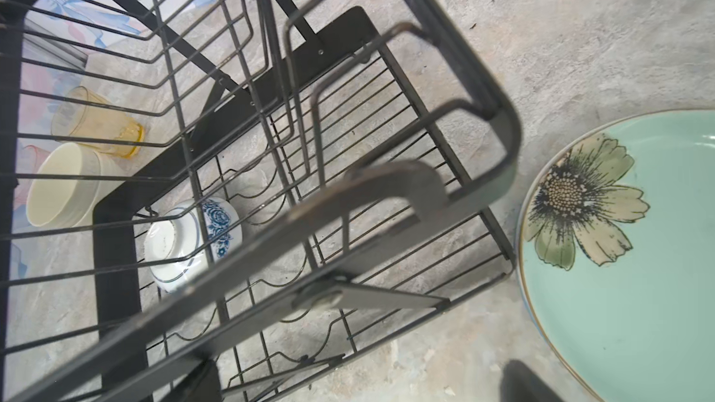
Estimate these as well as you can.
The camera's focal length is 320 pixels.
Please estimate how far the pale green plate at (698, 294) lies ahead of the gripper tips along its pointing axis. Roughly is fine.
Approximately 10cm.
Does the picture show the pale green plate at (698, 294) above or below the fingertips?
Above.
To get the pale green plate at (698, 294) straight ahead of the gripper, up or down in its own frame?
Down.
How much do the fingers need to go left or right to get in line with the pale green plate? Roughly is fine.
22cm right.
